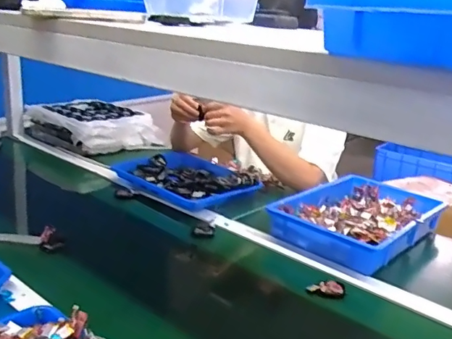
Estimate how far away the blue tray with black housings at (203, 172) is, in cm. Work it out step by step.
Edges: (113, 167), (261, 185)
Real size ≈ 37.3 cm
Size in pixels = √((261 - 113)² + (185 - 167)²) = 149 px
Focal length ≈ 500 px
Depth = focal length × real size / size in pixels = 500 × 37.3 / 149 = 125.2 cm
